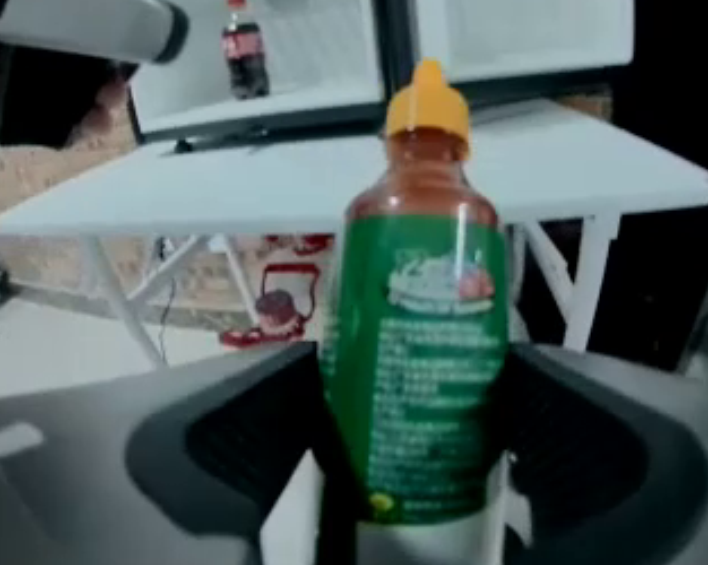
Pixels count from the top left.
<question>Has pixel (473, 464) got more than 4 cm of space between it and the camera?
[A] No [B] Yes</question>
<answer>B</answer>
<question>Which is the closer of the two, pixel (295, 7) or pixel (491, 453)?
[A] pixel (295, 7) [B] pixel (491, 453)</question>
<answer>B</answer>
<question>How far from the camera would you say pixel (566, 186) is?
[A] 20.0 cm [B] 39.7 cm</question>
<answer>A</answer>
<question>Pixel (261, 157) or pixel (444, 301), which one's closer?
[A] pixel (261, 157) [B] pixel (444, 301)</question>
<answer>B</answer>
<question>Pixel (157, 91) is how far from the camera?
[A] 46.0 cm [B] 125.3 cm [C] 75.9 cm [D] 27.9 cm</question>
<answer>A</answer>
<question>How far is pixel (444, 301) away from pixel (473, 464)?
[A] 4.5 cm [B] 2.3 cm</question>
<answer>A</answer>
